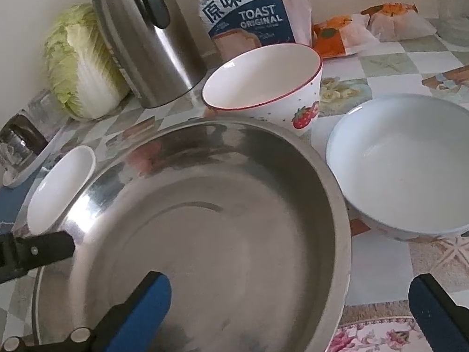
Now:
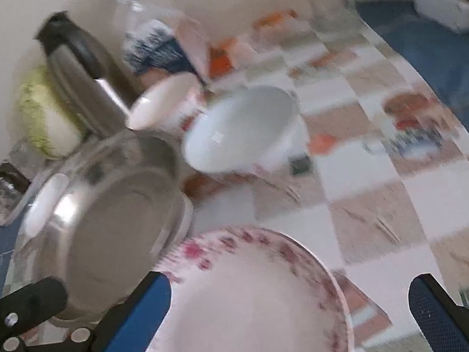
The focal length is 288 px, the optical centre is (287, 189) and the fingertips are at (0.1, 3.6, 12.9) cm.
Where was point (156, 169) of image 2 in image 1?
[258, 180]
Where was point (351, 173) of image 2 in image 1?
out of view
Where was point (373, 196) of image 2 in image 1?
out of view
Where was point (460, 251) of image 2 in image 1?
out of view
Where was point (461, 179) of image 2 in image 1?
out of view
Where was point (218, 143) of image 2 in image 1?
[369, 163]
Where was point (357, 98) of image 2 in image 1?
out of view
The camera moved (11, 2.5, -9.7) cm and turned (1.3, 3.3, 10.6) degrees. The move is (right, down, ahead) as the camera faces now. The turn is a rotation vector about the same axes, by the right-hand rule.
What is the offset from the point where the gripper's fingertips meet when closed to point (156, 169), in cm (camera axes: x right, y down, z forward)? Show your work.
Match in image 1: (258, 180)
Lens distortion: too large to triangulate
Depth ≈ 29.2 cm
Right of the camera ≈ -14.3 cm
Down from the camera ≈ -2.2 cm
Offset = (right, down, depth) - fingertips = (-14.3, -2.2, 29.2) - (0.1, 3.6, 12.9) = (-14.4, -5.8, 16.3) cm
If I closed now, would that point be between the fingertips? no
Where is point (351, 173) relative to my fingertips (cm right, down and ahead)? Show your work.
Match in image 1: out of view, so can't triangulate
Depth ≈ 25.2 cm
Right of the camera = (x - centre x) × depth / focal length = (351 - 287) × 25.2 / 288 = 5.6 cm
Down from the camera = (y - centre y) × depth / focal length = (173 - 189) × 25.2 / 288 = -1.4 cm
Offset = (right, down, depth) - fingertips = (5.6, -1.4, 25.2) - (0.1, 3.6, 12.9) = (5.5, -5.0, 12.3) cm
If I closed now, would that point be between the fingertips? no
